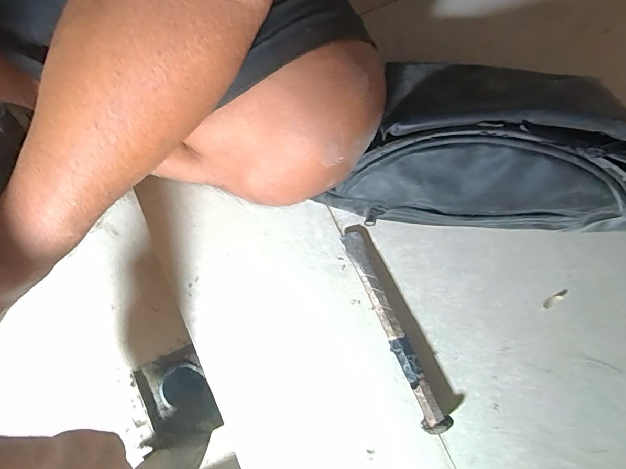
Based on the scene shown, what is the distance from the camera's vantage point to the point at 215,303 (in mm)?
369

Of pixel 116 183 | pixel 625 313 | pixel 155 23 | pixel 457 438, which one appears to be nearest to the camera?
pixel 155 23

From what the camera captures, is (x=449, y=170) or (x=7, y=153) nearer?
(x=449, y=170)

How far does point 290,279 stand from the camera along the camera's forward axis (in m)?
0.38

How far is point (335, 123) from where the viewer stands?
0.26m

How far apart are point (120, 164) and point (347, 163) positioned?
0.15 meters

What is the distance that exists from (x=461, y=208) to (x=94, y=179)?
28.4cm

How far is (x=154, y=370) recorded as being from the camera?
48.1 cm

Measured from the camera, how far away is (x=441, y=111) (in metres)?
0.33

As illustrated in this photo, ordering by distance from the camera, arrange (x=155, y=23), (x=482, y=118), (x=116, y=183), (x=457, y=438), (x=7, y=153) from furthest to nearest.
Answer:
(x=7, y=153)
(x=457, y=438)
(x=482, y=118)
(x=116, y=183)
(x=155, y=23)

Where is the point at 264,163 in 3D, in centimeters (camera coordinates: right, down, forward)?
(-3.5, -5.1, 28.0)

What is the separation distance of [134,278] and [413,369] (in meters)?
0.34

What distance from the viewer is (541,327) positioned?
389mm

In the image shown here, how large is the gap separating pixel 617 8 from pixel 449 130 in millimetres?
322

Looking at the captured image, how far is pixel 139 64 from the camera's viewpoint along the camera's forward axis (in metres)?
0.20

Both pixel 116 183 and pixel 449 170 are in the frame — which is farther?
pixel 449 170

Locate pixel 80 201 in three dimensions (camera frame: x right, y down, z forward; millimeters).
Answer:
(-146, -21, 237)

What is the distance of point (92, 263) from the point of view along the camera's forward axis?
1.563 feet

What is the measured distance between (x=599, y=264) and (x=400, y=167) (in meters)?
0.23

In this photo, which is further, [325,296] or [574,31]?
[574,31]

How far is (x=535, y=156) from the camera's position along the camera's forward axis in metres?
0.31

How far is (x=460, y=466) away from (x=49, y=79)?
428mm

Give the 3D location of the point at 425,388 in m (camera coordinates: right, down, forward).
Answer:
(0.096, 0.132, 0.348)
